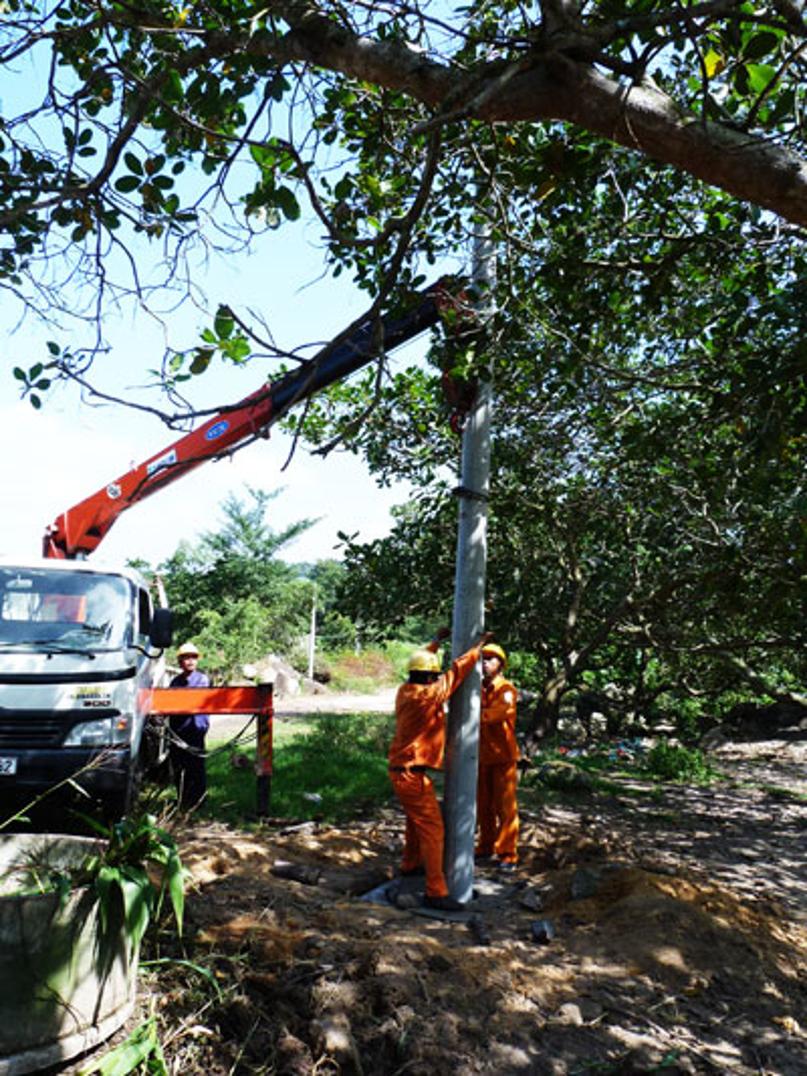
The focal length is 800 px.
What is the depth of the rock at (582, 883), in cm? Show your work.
Endpoints: (583, 867), (583, 899)
True size ≈ 23.0 cm
Apparent size = 899 − 867 = 32 px
Depth = focal length × true size ÷ apparent size = 800 × 23.0 ÷ 32 = 575.0 cm
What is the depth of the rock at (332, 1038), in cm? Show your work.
Endpoints: (312, 1035), (353, 1035)
True size ≈ 17.5 cm
Apparent size = 353 − 312 = 41 px
Depth = focal length × true size ÷ apparent size = 800 × 17.5 ÷ 41 = 341.5 cm
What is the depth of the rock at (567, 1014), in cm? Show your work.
Endpoints: (555, 1016), (582, 1016)
True size ≈ 13.0 cm
Apparent size = 582 − 555 = 27 px
Depth = focal length × true size ÷ apparent size = 800 × 13.0 ÷ 27 = 385.2 cm
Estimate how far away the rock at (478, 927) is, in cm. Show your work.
Endpoints: (470, 913), (487, 946)
True size ≈ 23.2 cm
Apparent size = √((487 − 470)² + (946 − 913)²) = 37 px
Depth = focal length × true size ÷ apparent size = 800 × 23.2 ÷ 37 = 501.6 cm
